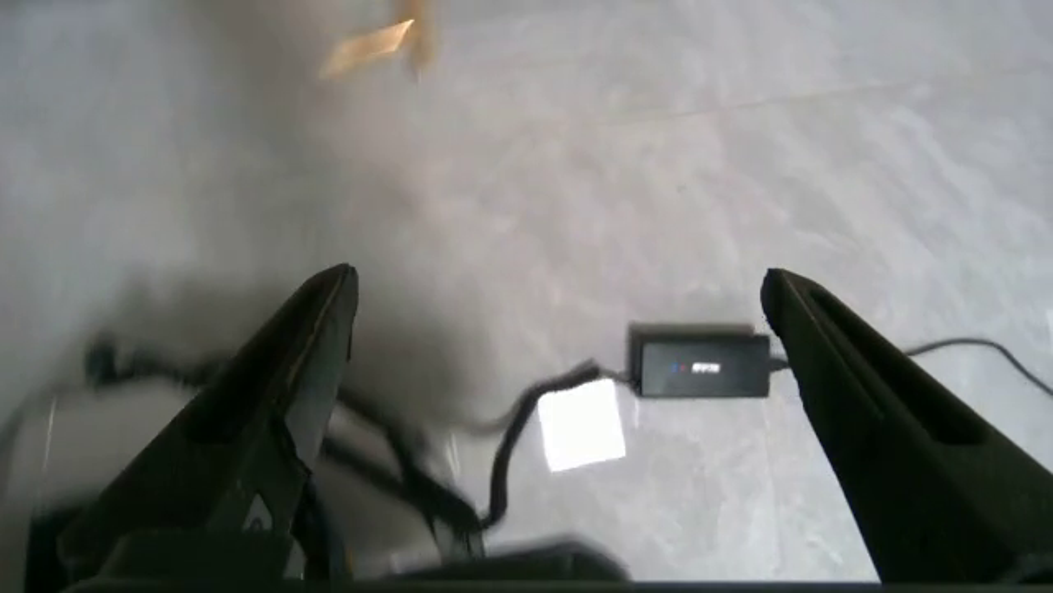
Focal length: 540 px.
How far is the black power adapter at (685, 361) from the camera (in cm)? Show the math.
True size ~ 20.7 cm
Opposite edges: (629, 361), (770, 361)
Size in the image = 770 - 629 = 141 px
Distance from the camera = focal length * true size / size in the image = 540 * 20.7 / 141 = 79.3 cm
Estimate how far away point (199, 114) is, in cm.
74.9
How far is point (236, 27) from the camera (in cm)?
75.7
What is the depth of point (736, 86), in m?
0.84
